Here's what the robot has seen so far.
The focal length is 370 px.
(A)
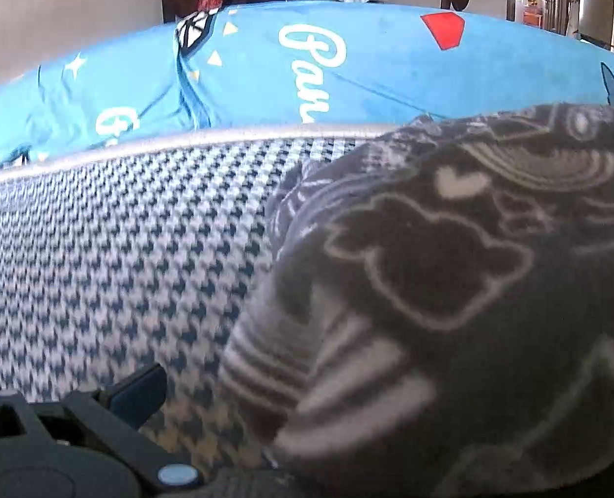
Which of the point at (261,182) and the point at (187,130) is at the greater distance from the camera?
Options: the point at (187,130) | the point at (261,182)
the point at (187,130)
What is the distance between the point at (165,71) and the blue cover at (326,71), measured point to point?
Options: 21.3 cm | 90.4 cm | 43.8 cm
21.3 cm
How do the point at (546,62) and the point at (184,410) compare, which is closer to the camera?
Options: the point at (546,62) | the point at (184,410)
the point at (184,410)
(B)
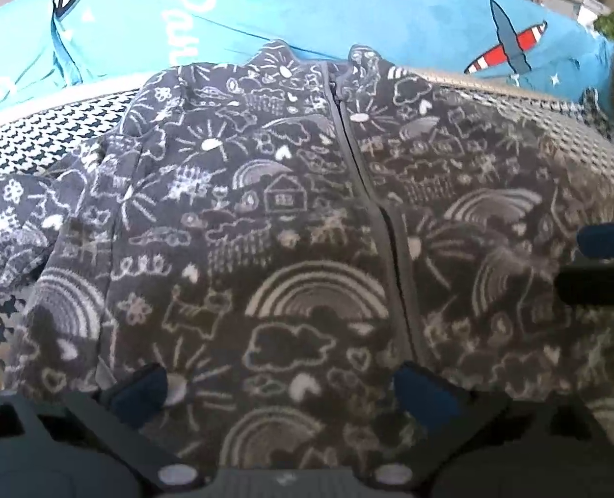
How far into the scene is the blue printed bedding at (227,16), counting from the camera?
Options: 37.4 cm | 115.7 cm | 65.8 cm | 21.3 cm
37.4 cm
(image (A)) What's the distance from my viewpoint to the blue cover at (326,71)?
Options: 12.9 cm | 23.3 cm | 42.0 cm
42.0 cm
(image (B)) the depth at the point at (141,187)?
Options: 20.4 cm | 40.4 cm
20.4 cm
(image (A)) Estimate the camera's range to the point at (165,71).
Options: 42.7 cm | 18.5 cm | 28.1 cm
42.7 cm
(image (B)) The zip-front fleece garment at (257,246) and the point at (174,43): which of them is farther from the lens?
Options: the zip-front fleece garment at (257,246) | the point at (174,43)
the point at (174,43)
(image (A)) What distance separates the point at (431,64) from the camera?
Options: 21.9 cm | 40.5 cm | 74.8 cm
40.5 cm
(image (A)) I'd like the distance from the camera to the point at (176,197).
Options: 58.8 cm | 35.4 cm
35.4 cm
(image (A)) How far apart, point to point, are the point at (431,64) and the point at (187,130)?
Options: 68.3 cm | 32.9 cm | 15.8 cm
32.9 cm
